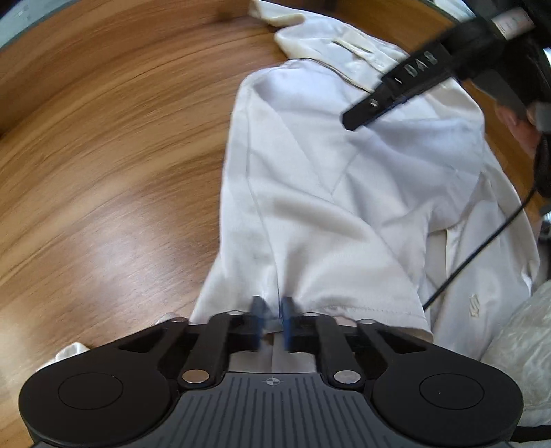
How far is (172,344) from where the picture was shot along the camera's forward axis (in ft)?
0.23

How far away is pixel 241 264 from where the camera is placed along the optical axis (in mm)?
160

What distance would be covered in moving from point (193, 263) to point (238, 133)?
111 mm

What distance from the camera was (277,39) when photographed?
28.2 cm

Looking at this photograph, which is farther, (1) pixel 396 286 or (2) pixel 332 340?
(1) pixel 396 286

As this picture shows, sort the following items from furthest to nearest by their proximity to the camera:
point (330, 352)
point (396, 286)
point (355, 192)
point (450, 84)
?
point (450, 84) → point (355, 192) → point (396, 286) → point (330, 352)

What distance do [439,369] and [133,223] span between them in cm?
21.4

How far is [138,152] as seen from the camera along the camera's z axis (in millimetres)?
216

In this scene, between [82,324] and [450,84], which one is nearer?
[82,324]

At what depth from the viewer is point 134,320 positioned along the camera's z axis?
0.16m

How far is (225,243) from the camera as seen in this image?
0.17m

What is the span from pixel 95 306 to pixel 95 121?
0.705ft

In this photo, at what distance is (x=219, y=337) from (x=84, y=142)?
27.6 centimetres

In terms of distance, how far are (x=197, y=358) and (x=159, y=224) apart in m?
0.15

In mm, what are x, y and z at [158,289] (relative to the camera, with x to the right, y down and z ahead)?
(-85, 38, 174)

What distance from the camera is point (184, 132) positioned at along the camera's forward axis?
0.752ft

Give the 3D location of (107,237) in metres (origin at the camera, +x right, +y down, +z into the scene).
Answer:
(-0.137, 0.000, 0.181)

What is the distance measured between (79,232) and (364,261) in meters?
0.23

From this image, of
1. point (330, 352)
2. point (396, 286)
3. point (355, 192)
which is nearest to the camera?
point (330, 352)

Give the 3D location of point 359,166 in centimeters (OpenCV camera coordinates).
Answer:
(7.3, -6.1, 20.8)

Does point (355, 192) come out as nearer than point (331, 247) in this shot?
No

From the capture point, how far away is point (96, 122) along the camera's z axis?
22.7 cm

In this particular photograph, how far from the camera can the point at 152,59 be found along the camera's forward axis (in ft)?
0.91
